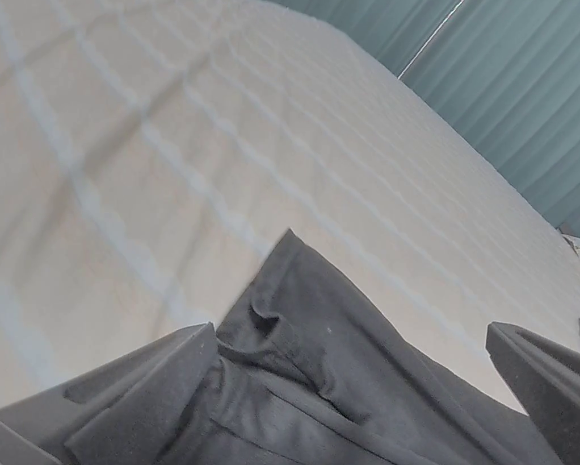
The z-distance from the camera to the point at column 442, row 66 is 127.4cm.
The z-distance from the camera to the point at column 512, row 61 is 106.5cm.
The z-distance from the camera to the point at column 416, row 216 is 37.7cm.
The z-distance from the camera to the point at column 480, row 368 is 25.1cm.
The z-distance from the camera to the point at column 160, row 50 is 29.2cm.
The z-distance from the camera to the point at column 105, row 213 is 17.1cm.
